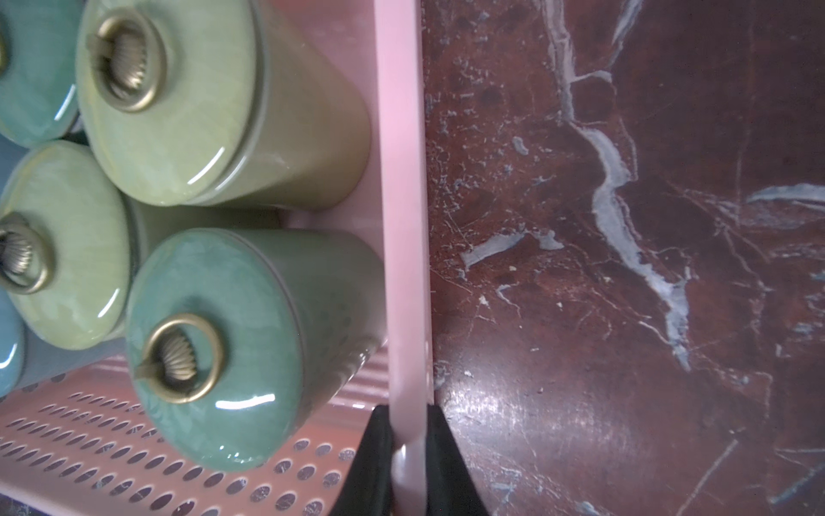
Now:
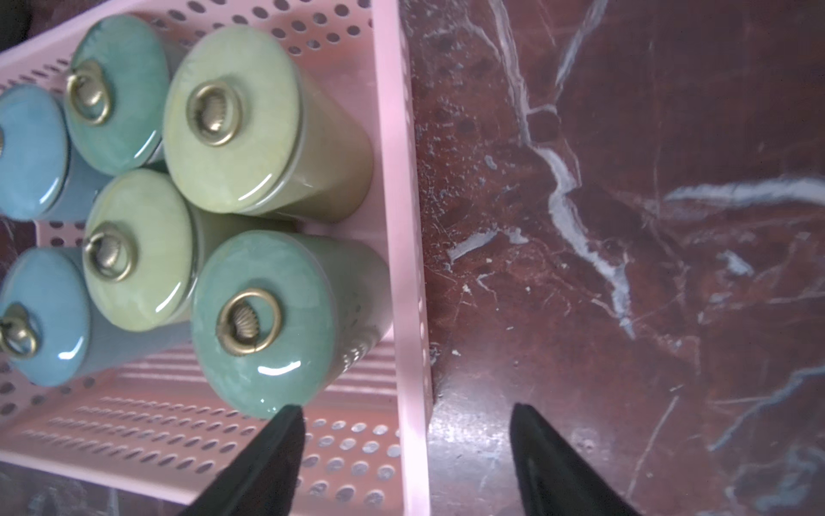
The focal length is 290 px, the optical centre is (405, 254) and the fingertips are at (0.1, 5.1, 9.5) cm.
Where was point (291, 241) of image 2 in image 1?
[246, 248]
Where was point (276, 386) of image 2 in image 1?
[236, 428]
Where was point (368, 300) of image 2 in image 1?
[362, 308]
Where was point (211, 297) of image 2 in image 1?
[143, 318]
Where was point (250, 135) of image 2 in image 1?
[183, 97]
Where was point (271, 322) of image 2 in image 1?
[210, 362]
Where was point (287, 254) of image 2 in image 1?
[240, 266]
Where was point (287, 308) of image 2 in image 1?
[233, 343]
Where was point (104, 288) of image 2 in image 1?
[21, 297]
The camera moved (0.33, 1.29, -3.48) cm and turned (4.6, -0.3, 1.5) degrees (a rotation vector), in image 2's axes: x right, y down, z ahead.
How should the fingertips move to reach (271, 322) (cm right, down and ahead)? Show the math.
Same point in image 1: (210, 362)
Lens distortion: small
With the camera's turn undone = (210, 362) rotated by (-4.6, 0.3, -1.5) degrees = (209, 394)
Shift in y = 394 - 322 = 72 px
Pixels from centre = 394 - 254 = 140 px
Depth = (focal length * move down - pixels from centre * move ahead) / shift = (290 * 1.29 - 140 * (-3.48)) / 72 = (374.1 - (-487.2)) / 72 = 861.3 / 72 = 12.0 cm
Right of the camera: about -5.5 cm
Down from the camera: about 2.6 cm
Offset = (right, down, depth) - fingertips = (-5.5, 2.6, 12.0) - (0.1, 5.1, 9.5) = (-5.6, -2.5, 2.5) cm
Between the fingers? no
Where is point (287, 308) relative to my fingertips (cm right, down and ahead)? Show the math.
Same point in image 1: (233, 343)
Lens distortion: small
With the camera's turn undone = (233, 343) rotated by (-4.6, 0.3, -1.5) degrees = (233, 373)
Shift in y = 373 - 308 = 65 px
Pixels from centre = 373 - 254 = 119 px
Depth = (focal length * move down - pixels from centre * move ahead) / shift = (290 * 1.29 - 119 * (-3.48)) / 65 = (374.1 - (-414.12)) / 65 = 788.22 / 65 = 12.1 cm
Right of the camera: about -4.9 cm
Down from the camera: about 2.1 cm
Offset = (right, down, depth) - fingertips = (-4.9, 2.1, 12.1) - (0.1, 5.1, 9.5) = (-5.0, -3.0, 2.6) cm
Between the fingers? no
